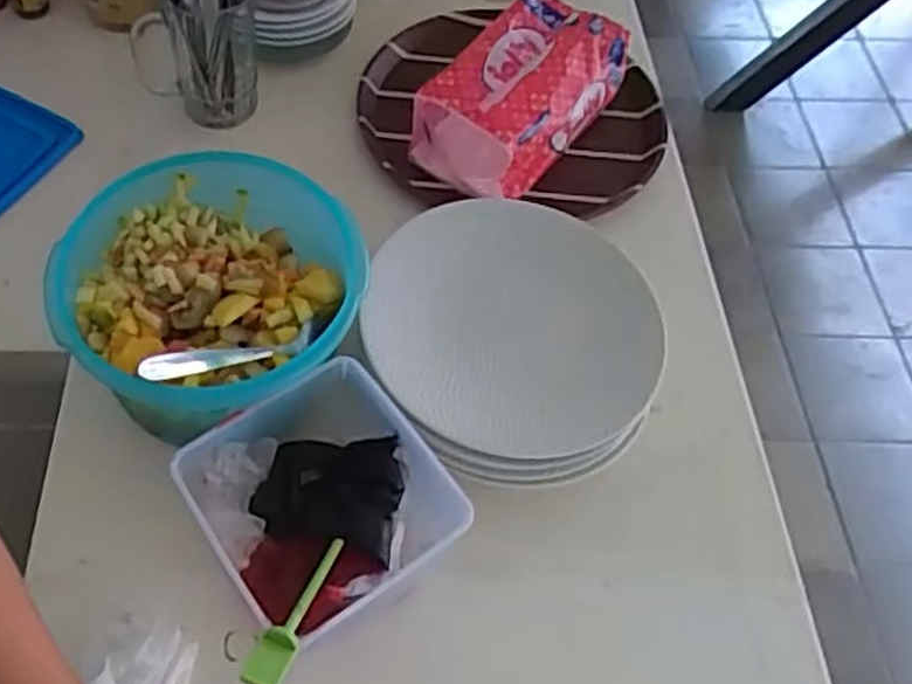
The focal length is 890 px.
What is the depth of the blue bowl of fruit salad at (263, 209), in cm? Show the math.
Endpoints: (315, 181), (107, 389)
Real size ≈ 20.2 cm
Apparent size = sqrt((315 - 107)^2 + (389 - 181)^2) = 294 px
Distance = focal length * real size / apparent size = 890 * 20.2 / 294 = 61.1 cm
